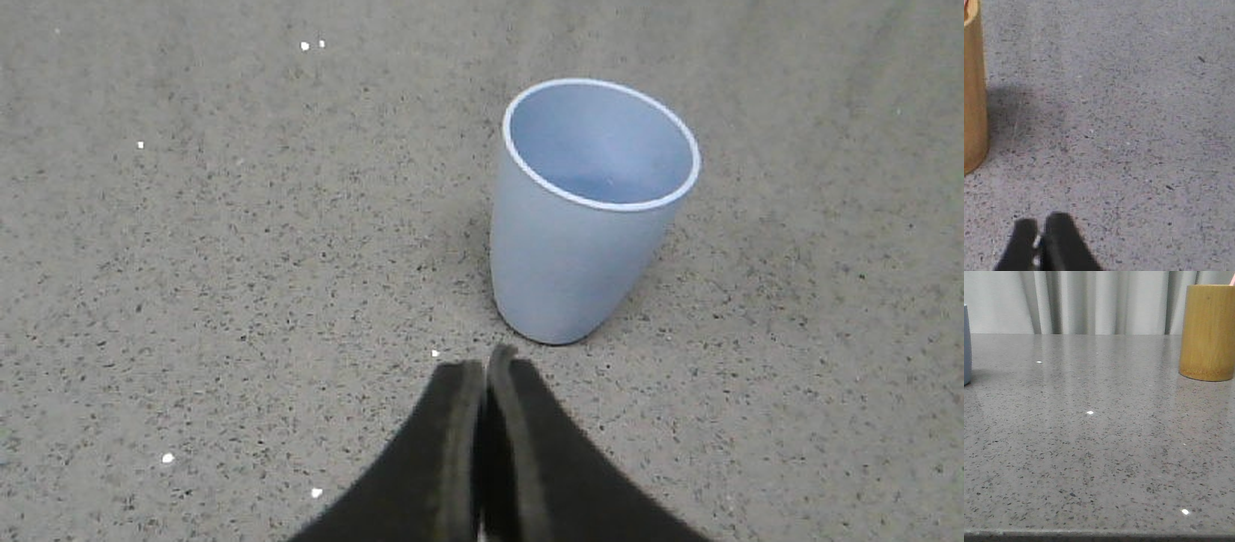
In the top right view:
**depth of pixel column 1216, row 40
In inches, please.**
Approx. 22 inches

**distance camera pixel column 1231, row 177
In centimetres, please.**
Approx. 43 centimetres

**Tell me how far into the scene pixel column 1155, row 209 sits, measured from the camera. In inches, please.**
Approx. 16 inches

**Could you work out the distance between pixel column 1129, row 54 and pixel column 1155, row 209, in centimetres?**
Approx. 19 centimetres

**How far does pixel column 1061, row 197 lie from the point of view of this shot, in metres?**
Approx. 0.40 metres

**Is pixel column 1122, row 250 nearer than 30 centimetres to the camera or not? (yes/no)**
No

